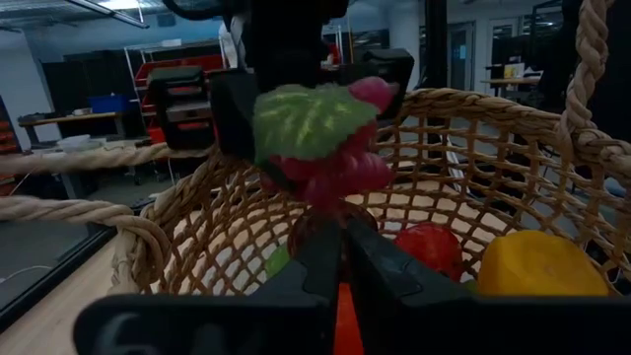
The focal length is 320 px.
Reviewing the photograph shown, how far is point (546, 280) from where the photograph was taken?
14.3 cm

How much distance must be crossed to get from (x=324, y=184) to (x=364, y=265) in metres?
0.041

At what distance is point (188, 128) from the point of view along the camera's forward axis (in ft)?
0.582

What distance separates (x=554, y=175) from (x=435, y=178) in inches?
3.80

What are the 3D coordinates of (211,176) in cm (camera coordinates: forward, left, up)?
(17.9, 6.0, 0.2)

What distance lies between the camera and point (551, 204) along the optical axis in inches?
7.14

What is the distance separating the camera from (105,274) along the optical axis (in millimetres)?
394

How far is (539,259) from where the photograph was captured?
0.153 m

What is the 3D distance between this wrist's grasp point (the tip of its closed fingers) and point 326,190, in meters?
0.018

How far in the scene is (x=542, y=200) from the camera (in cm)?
18.9

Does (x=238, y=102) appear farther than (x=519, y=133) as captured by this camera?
No

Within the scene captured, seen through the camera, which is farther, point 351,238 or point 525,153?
point 525,153

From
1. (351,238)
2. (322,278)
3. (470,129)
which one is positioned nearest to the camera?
(322,278)

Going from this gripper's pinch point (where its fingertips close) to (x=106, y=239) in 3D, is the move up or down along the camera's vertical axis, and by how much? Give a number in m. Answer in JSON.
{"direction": "down", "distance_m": 0.072}

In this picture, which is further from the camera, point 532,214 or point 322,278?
point 532,214

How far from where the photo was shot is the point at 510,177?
0.210m

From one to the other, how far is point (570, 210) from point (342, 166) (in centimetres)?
14.1

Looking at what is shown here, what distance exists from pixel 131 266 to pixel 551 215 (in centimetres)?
21.5

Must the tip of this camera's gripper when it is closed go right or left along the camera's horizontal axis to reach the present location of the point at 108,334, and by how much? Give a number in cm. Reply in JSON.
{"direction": "left", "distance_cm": 3.2}

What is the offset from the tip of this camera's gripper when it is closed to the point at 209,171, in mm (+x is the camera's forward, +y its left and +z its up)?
(68, 71, 24)

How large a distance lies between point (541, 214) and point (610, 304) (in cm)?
18.1

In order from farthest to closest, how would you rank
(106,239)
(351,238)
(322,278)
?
(106,239) → (351,238) → (322,278)

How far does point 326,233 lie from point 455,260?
0.155 metres

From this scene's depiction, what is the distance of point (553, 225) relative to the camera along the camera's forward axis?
0.179 metres

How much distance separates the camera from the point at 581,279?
5.58 inches

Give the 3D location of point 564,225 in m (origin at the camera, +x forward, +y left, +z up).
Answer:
(0.177, -0.138, -0.025)

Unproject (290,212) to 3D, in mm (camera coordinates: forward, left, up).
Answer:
(257, 22, -26)
